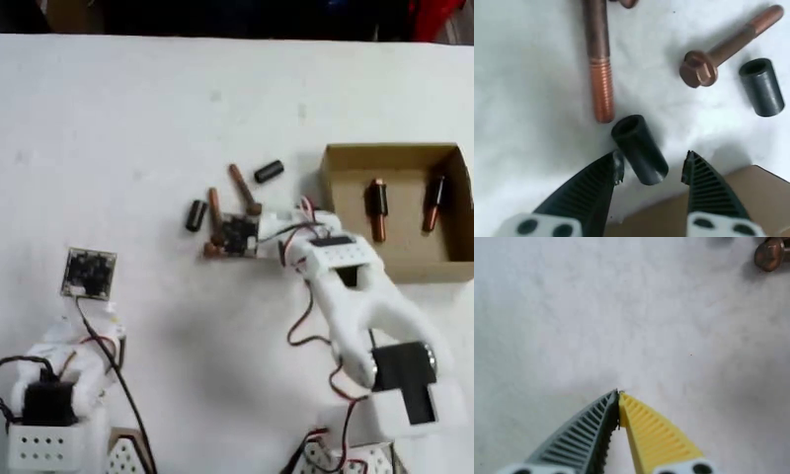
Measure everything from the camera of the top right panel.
Q: Which one is deeper in the image, the cardboard box located at <750, 187> or the copper bolt located at <597, 63>?
A: The cardboard box
Q: What's the camera's distance to the black sleeve located at <640, 148>, in inches?
A: 4 inches
Q: Could a parallel gripper set to 1.5 inches close around the black sleeve located at <640, 148>? (Y/N)
A: Y
